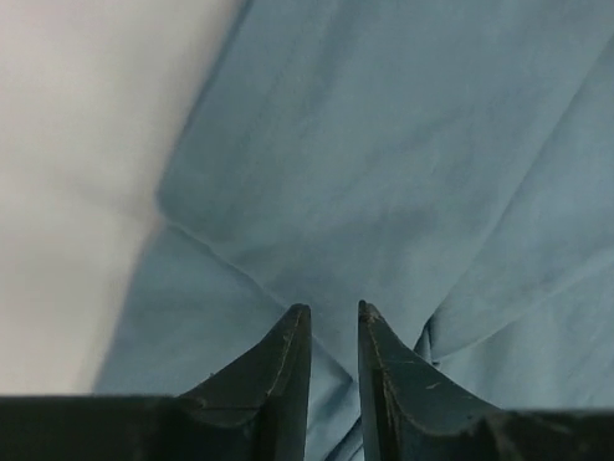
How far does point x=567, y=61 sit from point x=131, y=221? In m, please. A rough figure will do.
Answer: Approximately 0.18m
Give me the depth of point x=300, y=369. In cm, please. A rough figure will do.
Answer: Approximately 10cm
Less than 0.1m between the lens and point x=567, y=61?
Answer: No
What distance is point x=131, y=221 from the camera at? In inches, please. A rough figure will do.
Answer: Approximately 7in
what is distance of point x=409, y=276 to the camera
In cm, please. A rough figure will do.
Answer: Approximately 19cm
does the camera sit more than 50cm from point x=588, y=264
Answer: No
